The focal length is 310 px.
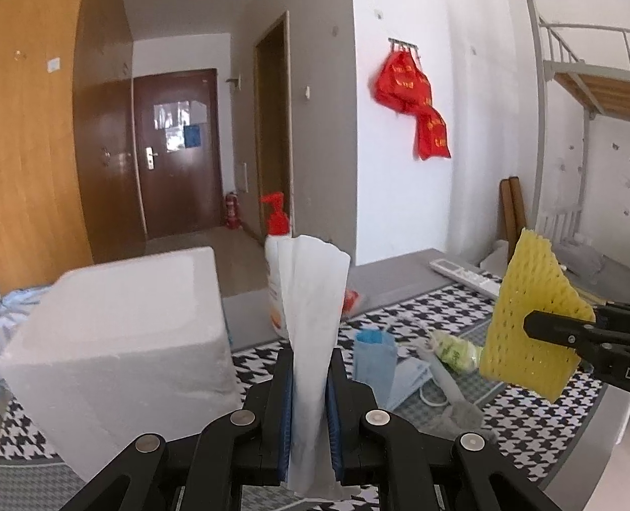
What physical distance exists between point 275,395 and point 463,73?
83.96 inches

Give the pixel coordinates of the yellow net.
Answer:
[522,288]

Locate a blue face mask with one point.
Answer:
[376,365]

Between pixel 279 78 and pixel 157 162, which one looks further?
pixel 157 162

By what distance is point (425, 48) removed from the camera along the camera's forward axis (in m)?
1.39

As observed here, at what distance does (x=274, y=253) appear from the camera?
15.18 inches

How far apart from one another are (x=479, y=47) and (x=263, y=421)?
240.1 cm

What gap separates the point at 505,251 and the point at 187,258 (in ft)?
7.67

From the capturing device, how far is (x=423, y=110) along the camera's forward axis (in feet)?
4.59

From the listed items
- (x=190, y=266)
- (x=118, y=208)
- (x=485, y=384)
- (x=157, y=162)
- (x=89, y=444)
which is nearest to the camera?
(x=89, y=444)

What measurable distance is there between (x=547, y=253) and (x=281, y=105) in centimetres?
279.3

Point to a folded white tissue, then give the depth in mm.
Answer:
(313, 330), 116 mm

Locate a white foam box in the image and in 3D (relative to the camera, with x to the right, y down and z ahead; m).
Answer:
[125, 330], at (-0.122, 0.046, 0.168)

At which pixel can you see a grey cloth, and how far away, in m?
[457,416], 0.263 m

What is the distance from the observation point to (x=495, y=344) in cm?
18.9

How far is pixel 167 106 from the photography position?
305.8cm

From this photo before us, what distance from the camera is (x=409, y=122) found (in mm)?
1493

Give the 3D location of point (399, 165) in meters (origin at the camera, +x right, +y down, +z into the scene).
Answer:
(0.442, -0.479, 1.549)

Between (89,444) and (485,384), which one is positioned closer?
(89,444)

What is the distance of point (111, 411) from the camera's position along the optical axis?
0.508ft

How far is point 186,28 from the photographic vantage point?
2650 mm

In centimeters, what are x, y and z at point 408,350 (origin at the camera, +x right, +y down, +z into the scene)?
(12.8, 12.7, 39.5)
